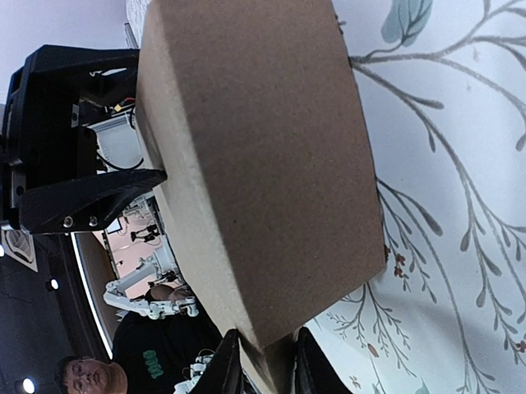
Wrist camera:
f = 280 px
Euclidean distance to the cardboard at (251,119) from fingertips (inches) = 3.0
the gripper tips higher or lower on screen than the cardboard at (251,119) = lower
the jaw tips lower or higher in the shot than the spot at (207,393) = higher
